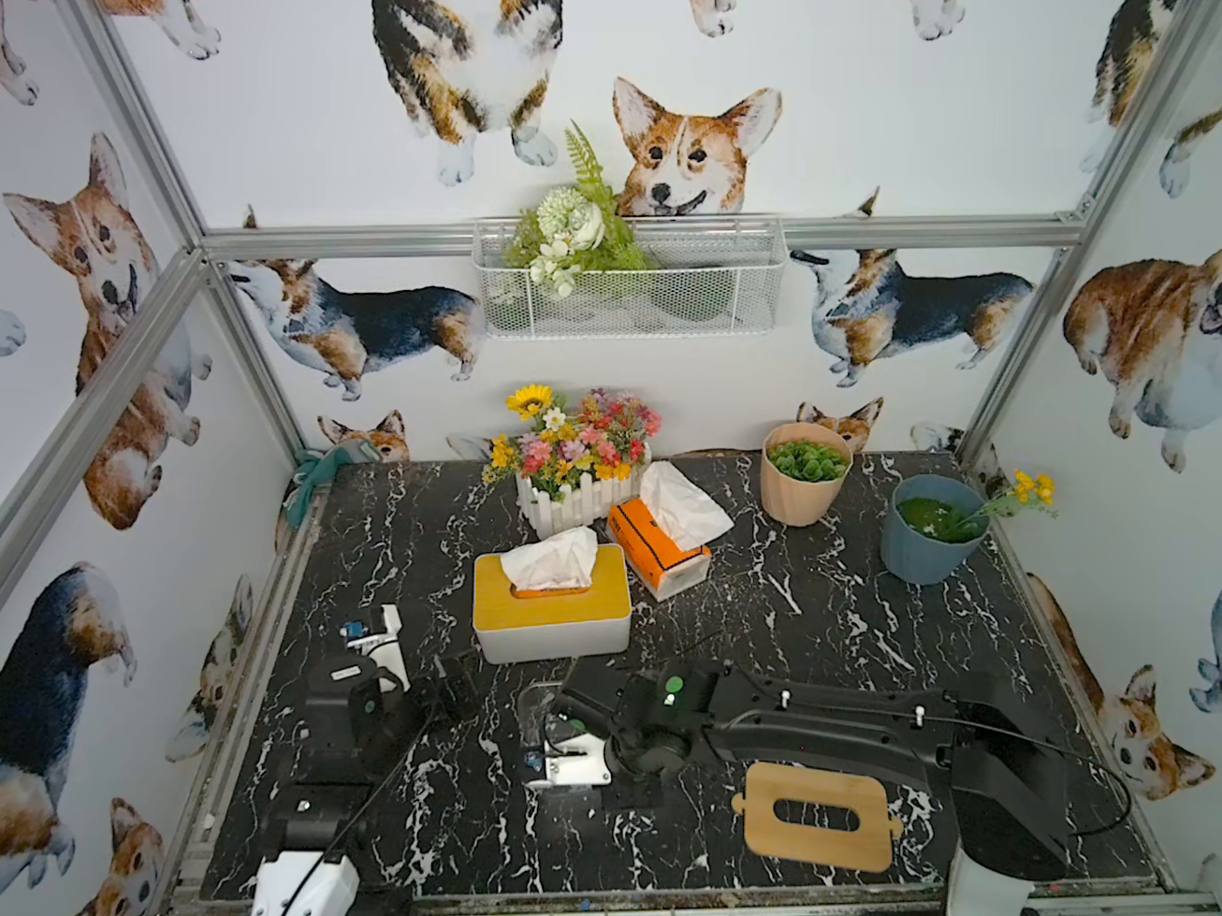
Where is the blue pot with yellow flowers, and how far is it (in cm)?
(936, 524), 105.1 cm
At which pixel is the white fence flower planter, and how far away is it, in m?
(571, 462), 1.035 m
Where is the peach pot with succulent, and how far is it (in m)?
(805, 465), 1.045 m
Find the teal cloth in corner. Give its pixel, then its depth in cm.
(313, 465), 120.9 cm
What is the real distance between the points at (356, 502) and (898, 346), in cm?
93.0
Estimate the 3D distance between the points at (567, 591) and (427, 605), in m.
0.235
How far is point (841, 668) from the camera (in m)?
0.979
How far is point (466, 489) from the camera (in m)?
1.210
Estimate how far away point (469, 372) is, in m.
1.136
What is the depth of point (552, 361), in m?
1.122
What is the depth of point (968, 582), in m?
1.076
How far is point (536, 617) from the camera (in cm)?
93.0
